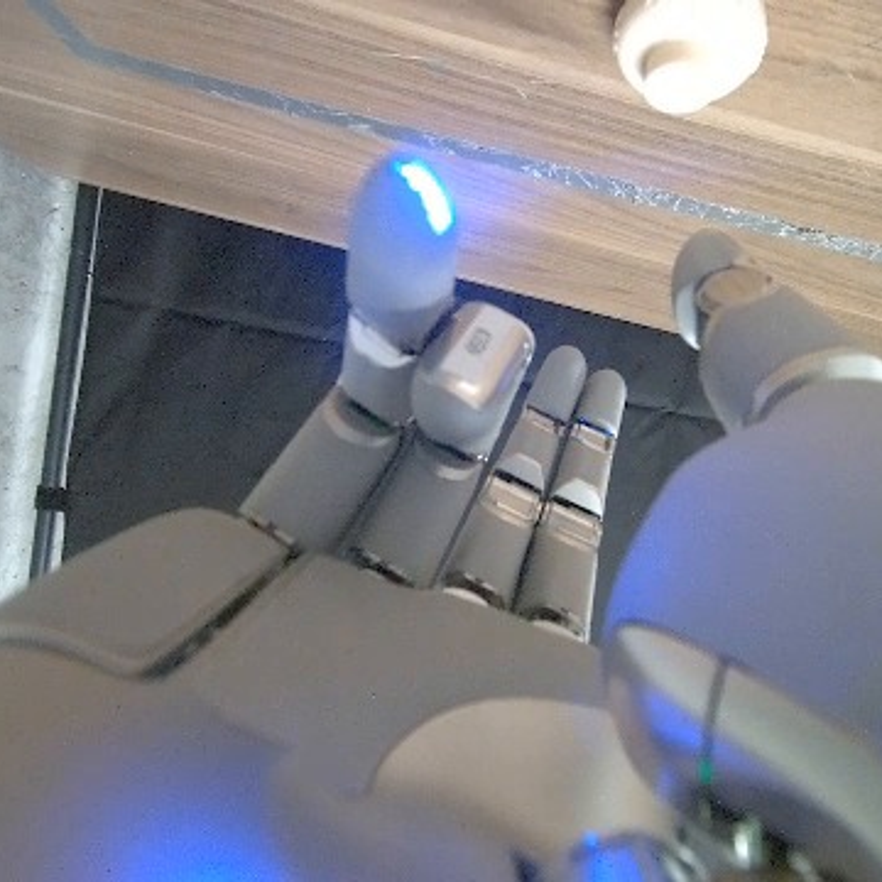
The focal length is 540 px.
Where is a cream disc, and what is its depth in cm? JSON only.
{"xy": [689, 45], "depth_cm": 17.8}
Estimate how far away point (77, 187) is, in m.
0.567
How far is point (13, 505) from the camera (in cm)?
59.0
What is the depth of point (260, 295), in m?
0.588
